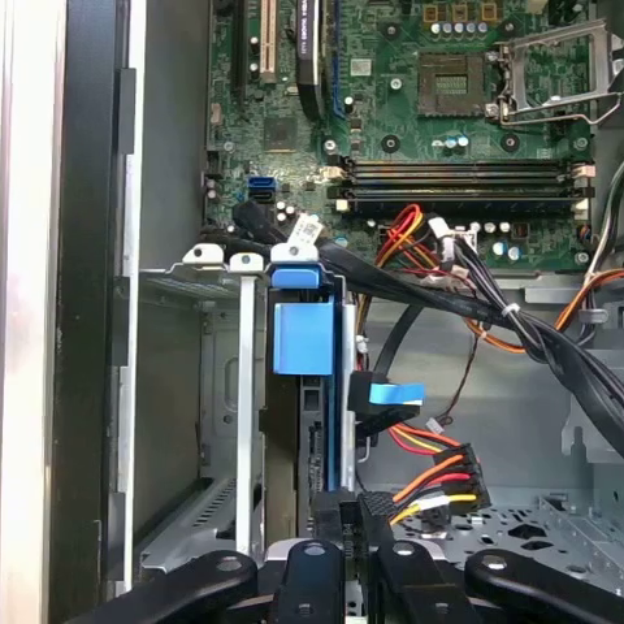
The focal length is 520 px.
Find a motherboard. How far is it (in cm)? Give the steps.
Pixel: (355, 111)
Edge pixels: (208, 135), (590, 135)
Apparent size = 590 - 208 = 382 px
Physical size ≈ 24.4 cm
Depth = focal length * physical size / apparent size = 520 * 24.4 / 382 = 33.2 cm
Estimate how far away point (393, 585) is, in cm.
9.8
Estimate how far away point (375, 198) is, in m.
0.318
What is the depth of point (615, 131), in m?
0.330
